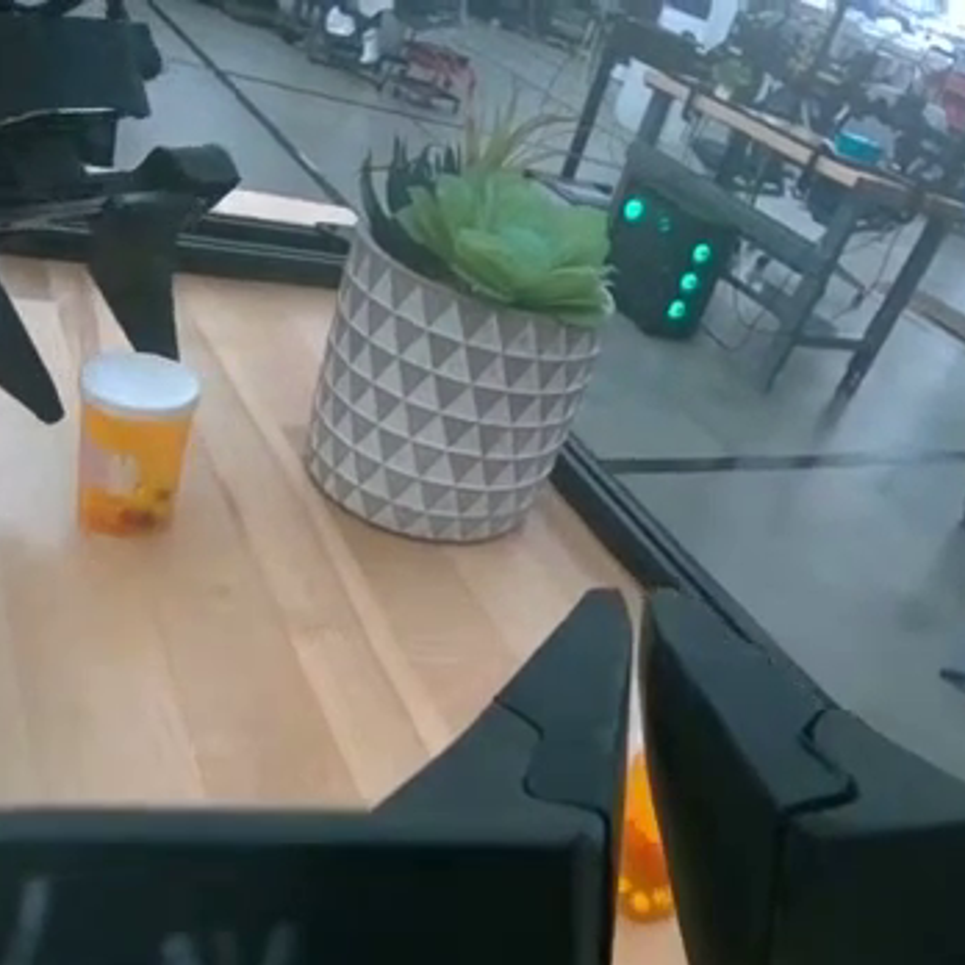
Is the list [the white cap at x=131, y=384, the potted plant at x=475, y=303] already sorted by image x from largest to smallest, with x growing rightward?
Options: yes | no
no
If the white cap at x=131, y=384 and the potted plant were swept rightward together in the camera's view, which of the potted plant or the white cap at x=131, y=384 would be at the back, liable to be bumped from behind?
Options: the potted plant | the white cap
the white cap
